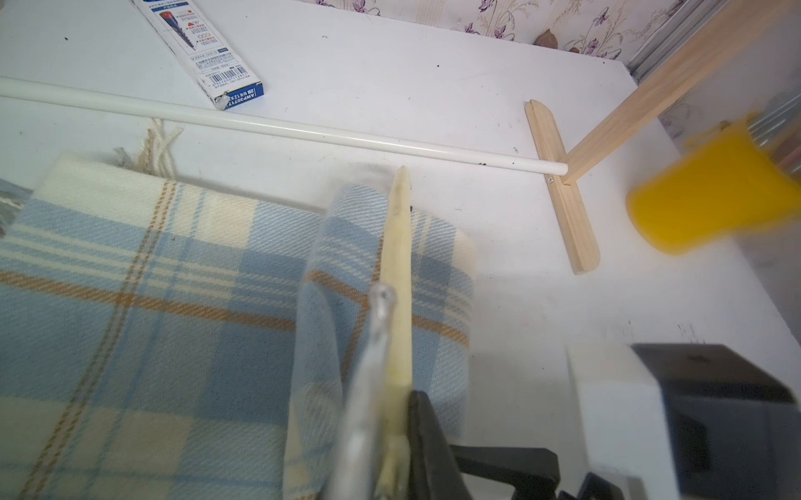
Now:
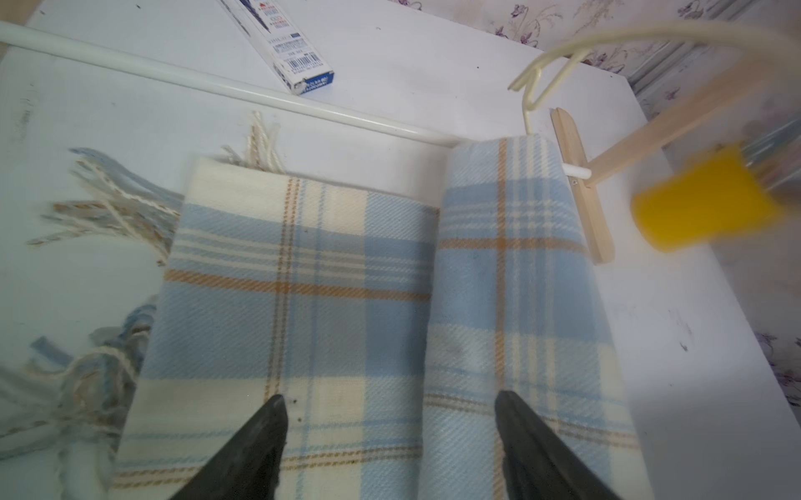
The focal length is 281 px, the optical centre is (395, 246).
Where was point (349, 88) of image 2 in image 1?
[284, 98]
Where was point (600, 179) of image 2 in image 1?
[578, 175]
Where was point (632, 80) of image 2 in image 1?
[633, 65]
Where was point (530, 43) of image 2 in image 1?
[506, 36]
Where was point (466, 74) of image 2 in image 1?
[423, 74]
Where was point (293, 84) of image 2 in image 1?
[214, 98]
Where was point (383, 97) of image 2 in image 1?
[322, 104]
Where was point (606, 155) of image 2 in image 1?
[581, 147]
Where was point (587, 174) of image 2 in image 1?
[563, 169]
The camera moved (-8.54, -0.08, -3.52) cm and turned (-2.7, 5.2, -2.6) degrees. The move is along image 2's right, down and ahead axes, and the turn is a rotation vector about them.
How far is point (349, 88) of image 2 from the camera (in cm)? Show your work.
Match in image 1: (284, 98)
Lens distortion: small, but non-square pixels can throw off triangulation
Depth ≈ 31.0 cm
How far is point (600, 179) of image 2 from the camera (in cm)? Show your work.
Match in image 1: (578, 175)
Lens distortion: small
With the camera's turn undone = (578, 175) rotated by (2.7, -5.2, 2.6) degrees = (549, 172)
Shift in x = 549 - 600 = -51 px
Pixels from centre = 549 - 395 = 154 px
Depth = (focal length × move right - pixels from centre × move ahead) / shift = (281 × (-8.54) - 154 × (-3.52)) / (-51) = (-2399.74 - (-542.08)) / (-51) = -1857.66 / (-51) = 36.4 cm
